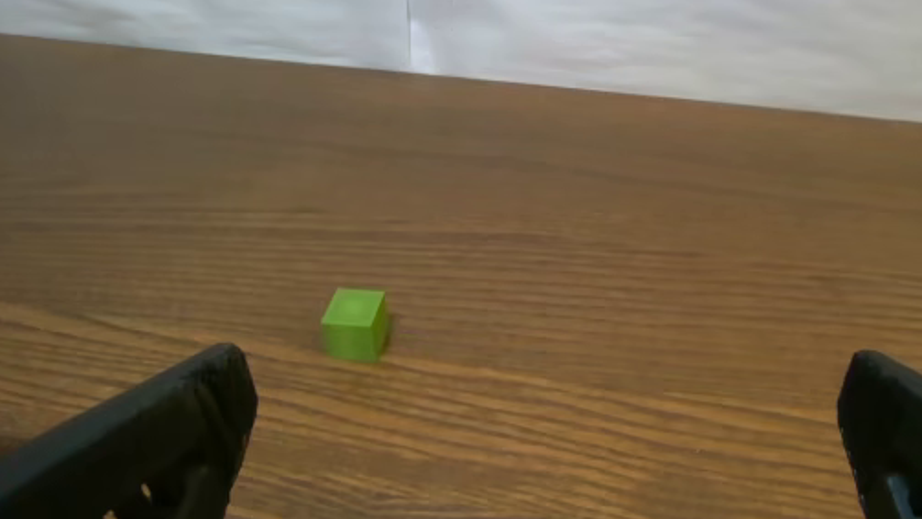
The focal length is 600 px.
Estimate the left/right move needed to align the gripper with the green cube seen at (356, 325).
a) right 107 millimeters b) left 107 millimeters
b
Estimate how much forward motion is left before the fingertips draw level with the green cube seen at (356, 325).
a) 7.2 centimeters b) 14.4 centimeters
b
